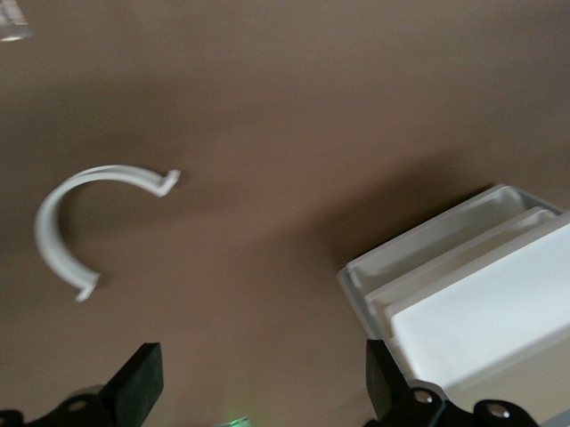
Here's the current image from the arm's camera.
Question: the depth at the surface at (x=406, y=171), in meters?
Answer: 0.461 m

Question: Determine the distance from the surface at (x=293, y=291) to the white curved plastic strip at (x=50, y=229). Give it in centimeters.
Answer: 31.8 cm

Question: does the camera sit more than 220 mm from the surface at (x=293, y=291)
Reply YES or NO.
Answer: YES

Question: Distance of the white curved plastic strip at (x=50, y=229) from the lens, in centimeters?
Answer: 38.4 cm

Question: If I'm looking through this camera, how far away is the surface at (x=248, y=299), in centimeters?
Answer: 50.1 cm

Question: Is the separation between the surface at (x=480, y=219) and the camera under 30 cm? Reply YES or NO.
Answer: NO

